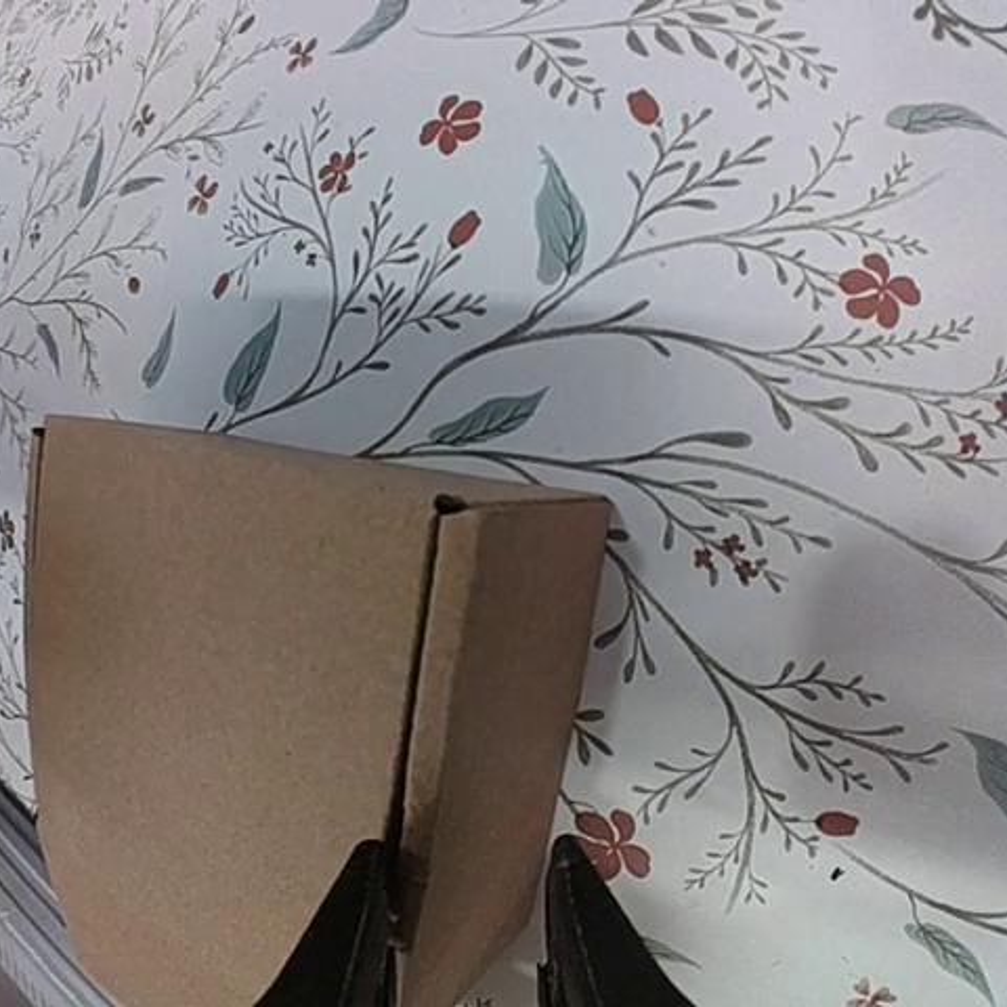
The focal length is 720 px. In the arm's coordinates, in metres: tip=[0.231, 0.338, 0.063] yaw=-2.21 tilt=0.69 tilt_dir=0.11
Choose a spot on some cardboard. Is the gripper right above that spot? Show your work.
Cardboard: pixel (301, 655)
Where the gripper would land: (470, 863)
Offset right in the image ≈ -0.022 m
Offset up in the image ≈ 0.031 m
Image right, in the arm's axes = (cos(yaw), sin(yaw)) = (cos(-2.21), sin(-2.21)) = (-0.597, -0.803)
Image up, in the arm's axes = (-sin(yaw), cos(yaw)) = (0.803, -0.597)
Move = offset right × image right + offset up × image up = -0.022 × (-0.597, -0.803) + 0.031 × (0.803, -0.597) = (0.038, -0.001) m
Target = tip + move = (0.231, 0.338) + (0.038, -0.001) = (0.269, 0.337) m
Distance to move = √(0.038² + (-0.001)²) = 0.038 m
Lined up (within 0.02 m)? 0.038 ≥ 0.02, so no
